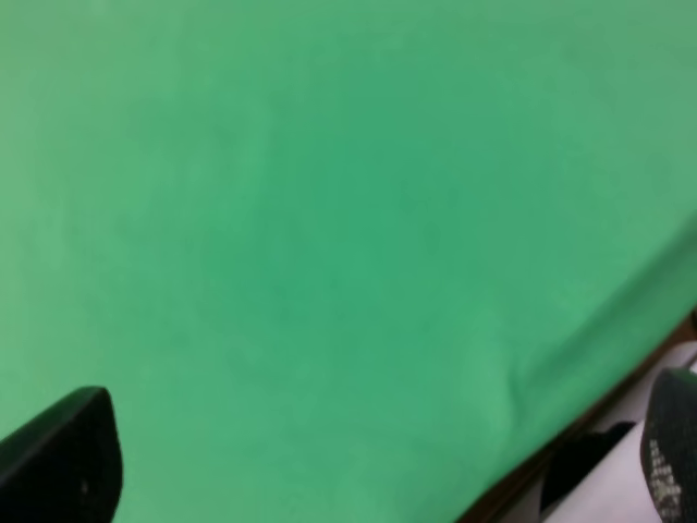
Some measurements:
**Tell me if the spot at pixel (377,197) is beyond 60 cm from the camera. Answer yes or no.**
no

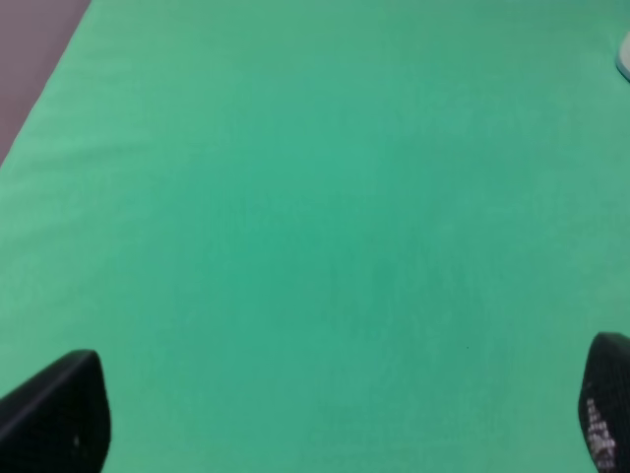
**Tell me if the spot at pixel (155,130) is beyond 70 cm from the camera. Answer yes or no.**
no

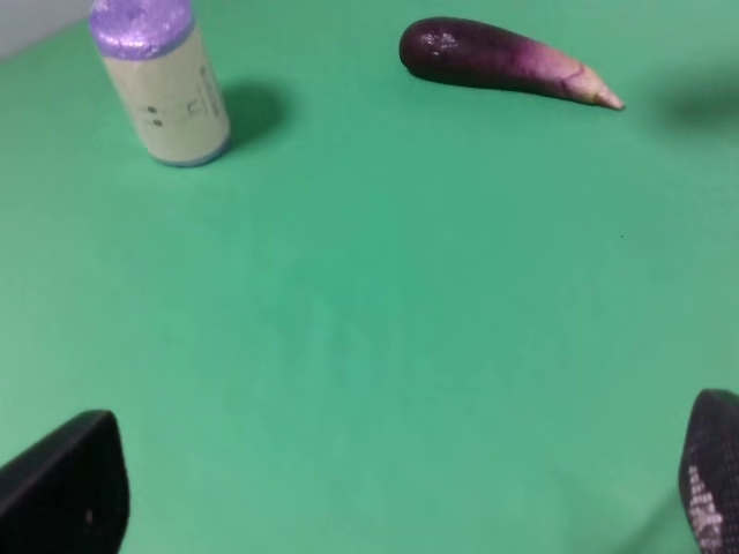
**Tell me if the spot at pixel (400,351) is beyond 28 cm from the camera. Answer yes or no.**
yes

